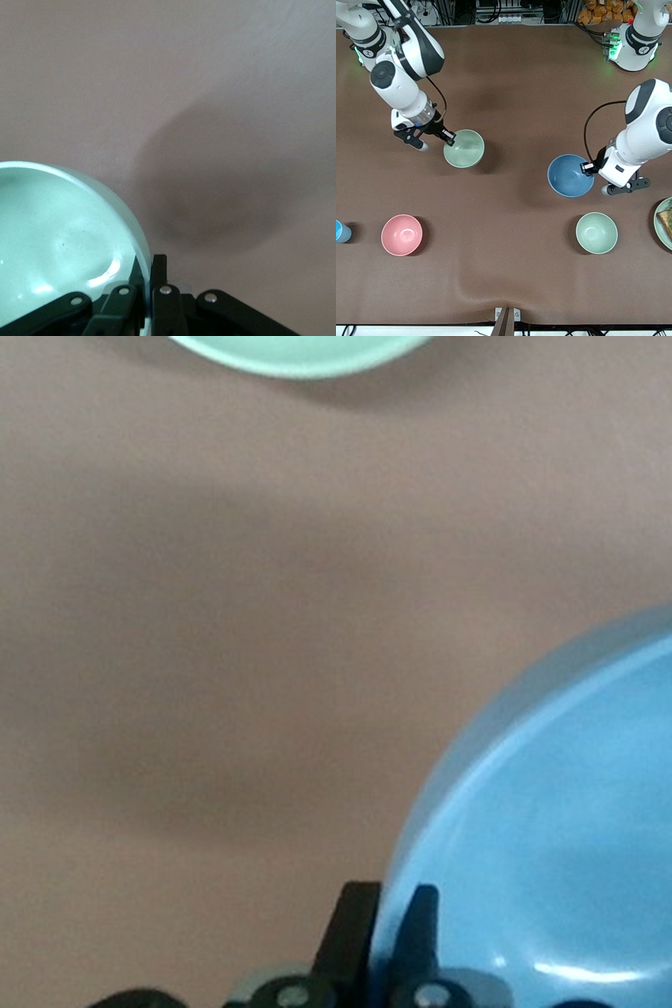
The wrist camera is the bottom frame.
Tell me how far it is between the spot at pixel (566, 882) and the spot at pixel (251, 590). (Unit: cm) 18.0 cm
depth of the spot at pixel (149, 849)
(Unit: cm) 35.3 cm
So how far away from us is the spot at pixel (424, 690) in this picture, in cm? 34.0 cm
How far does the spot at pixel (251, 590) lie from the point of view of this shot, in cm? 32.5 cm
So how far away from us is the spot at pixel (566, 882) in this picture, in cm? 18.4 cm
